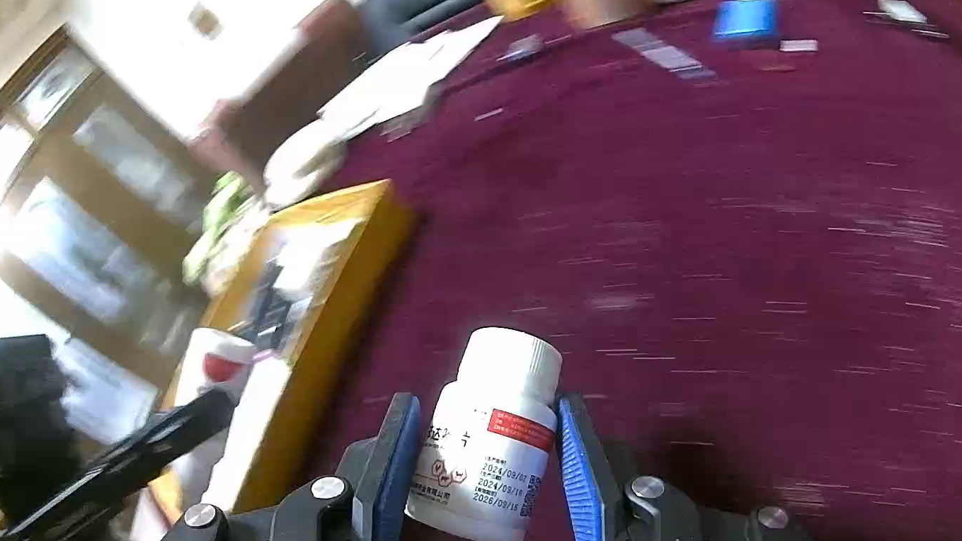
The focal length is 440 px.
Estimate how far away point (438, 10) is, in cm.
135.2
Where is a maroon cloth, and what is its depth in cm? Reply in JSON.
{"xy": [783, 278], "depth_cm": 15.9}
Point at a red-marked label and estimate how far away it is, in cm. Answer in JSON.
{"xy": [507, 425], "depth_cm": 9.9}
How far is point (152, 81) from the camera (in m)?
2.226
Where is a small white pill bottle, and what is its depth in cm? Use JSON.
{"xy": [480, 467], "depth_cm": 9.4}
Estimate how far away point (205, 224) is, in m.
2.686
